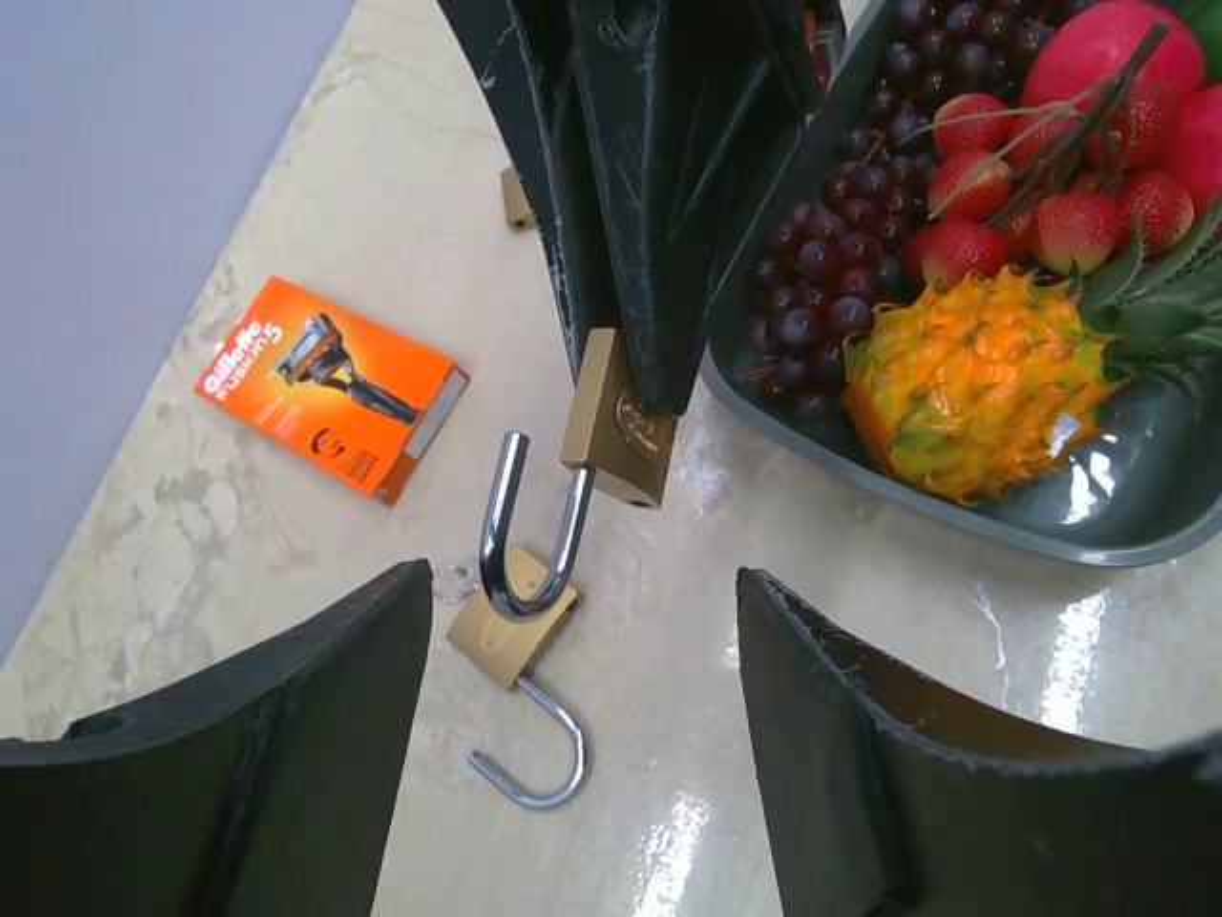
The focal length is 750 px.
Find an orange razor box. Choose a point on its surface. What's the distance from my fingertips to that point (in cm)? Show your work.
Where the fingertips would meet: pixel (581, 587), depth ≈ 14.8 cm
Orange razor box: pixel (337, 386), depth ≈ 48.2 cm
Ahead = object depth - fingertip depth = 48.2 - 14.8 = 33.4 cm
Right of the fingertips ≈ -17.8 cm
Down from the fingertips ≈ -7.5 cm
Straight-line distance = √(ahead² + right² + down²) = √(33.4² + (-17.8)² + (-7.5)²) = 38.6 cm
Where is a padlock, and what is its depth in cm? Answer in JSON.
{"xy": [617, 440], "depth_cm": 16.0}
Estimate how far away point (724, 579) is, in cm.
40.2
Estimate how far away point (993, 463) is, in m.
0.315
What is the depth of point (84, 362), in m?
0.511
